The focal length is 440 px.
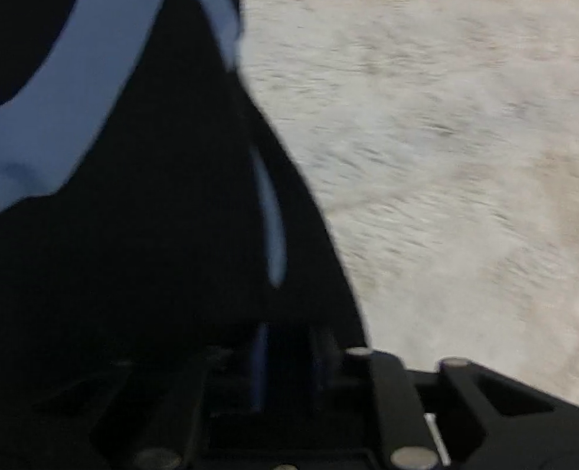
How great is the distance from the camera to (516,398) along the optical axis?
0.075m

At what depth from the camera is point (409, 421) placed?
0.068 m

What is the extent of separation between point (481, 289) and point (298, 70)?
6.16 inches

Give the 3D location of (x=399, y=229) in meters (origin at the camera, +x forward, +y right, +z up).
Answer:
(0.221, 0.057, 0.003)

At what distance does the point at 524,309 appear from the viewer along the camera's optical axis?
0.223 metres

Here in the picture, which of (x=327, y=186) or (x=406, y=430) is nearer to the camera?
(x=406, y=430)

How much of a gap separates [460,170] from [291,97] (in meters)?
0.105

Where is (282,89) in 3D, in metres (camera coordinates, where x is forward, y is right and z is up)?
(0.225, -0.004, 0.078)

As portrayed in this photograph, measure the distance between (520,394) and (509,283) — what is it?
0.169 meters

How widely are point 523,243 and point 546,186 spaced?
47 mm

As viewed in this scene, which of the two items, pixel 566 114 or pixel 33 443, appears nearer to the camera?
pixel 33 443

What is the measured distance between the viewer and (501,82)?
0.261 meters

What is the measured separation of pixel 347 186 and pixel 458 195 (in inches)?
2.61

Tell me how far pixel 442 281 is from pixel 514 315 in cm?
5.2

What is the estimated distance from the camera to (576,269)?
9.32 inches

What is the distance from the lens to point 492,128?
9.80 inches

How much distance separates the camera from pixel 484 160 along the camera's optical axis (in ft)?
0.793

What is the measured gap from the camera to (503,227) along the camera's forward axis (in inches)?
9.17

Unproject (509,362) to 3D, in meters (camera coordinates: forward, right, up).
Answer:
(0.214, 0.122, -0.071)

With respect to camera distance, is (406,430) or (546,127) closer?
(406,430)

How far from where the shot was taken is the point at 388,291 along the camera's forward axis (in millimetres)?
212
